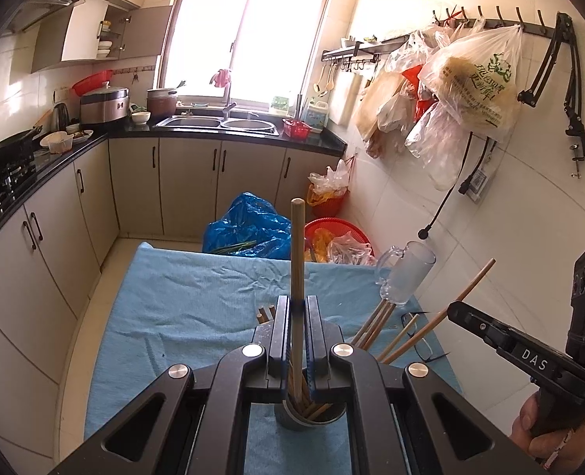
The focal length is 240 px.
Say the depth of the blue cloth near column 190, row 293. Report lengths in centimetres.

43.8 centimetres

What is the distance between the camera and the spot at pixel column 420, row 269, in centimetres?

47.0 centimetres

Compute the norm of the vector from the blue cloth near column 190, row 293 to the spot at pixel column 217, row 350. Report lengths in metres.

0.135 metres

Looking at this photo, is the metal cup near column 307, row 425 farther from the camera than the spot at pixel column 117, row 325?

no

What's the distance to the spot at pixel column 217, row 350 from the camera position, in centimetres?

35.9 centimetres

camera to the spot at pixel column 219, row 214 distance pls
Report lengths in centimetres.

147.2 centimetres

